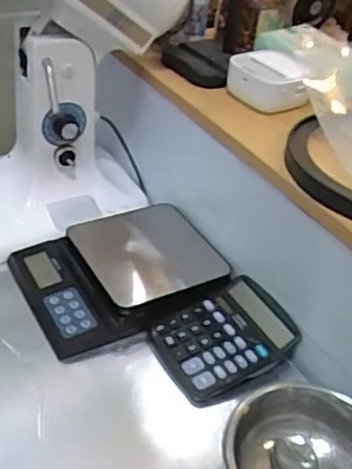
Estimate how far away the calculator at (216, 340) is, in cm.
67.5
